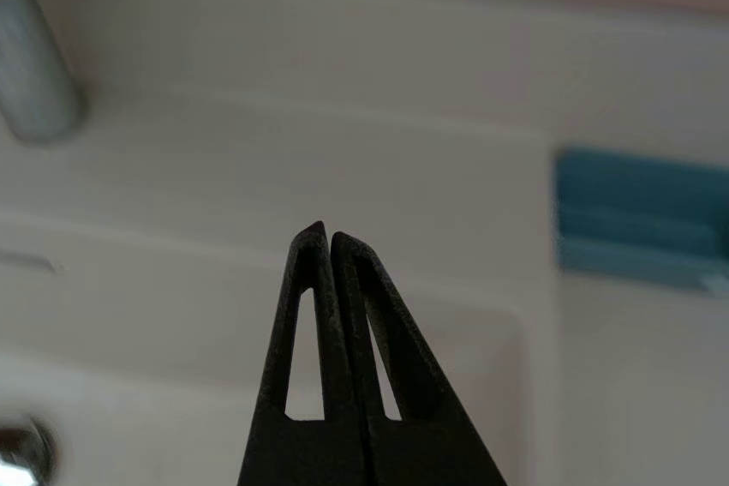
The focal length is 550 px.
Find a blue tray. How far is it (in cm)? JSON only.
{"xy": [659, 219], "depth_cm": 32.3}
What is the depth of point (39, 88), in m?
0.301
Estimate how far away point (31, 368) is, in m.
0.397
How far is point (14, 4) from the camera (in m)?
0.267
